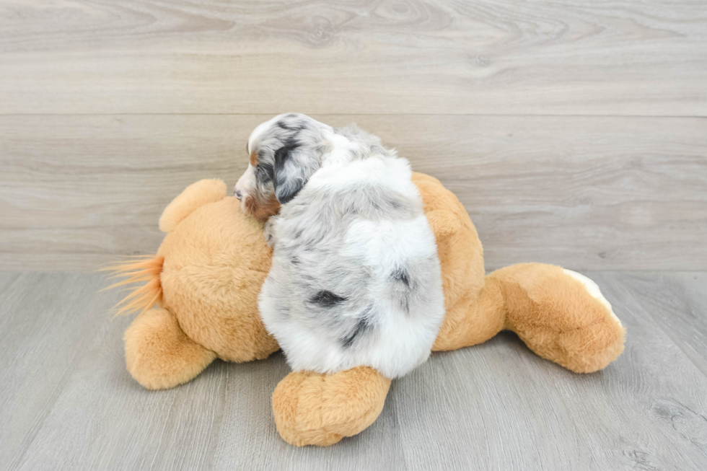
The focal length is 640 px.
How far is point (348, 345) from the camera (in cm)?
55.6
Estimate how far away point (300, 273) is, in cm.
56.2
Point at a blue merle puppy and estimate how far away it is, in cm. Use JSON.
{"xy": [342, 247], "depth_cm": 55.4}
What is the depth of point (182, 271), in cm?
62.8
